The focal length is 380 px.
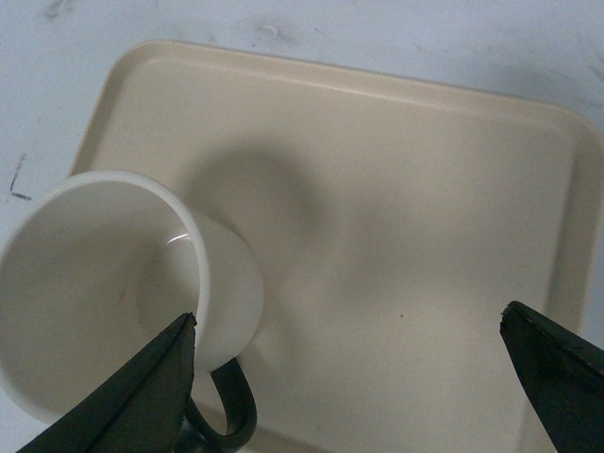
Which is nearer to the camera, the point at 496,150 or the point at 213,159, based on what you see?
the point at 496,150

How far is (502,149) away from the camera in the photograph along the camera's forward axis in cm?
21.0

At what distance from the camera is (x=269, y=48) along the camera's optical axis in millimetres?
250

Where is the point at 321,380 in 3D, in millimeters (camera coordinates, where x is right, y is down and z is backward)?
(10, 80, -200)

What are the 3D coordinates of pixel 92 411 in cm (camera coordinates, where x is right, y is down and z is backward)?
(-3.7, 3.2, -6.6)

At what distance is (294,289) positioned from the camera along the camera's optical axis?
0.212 m

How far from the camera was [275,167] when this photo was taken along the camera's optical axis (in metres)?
0.231

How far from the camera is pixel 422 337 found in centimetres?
19.6

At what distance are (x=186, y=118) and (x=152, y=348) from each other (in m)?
0.199

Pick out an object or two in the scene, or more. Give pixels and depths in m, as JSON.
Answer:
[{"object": "mug", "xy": [112, 284], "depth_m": 0.216}]

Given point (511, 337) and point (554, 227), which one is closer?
point (511, 337)

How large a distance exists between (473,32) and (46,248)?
26.0 centimetres

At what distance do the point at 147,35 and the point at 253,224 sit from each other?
16.8 cm

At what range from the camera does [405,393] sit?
0.193 metres

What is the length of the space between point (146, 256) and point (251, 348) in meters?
0.087

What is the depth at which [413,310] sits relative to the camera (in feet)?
0.655

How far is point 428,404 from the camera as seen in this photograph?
19.0 cm
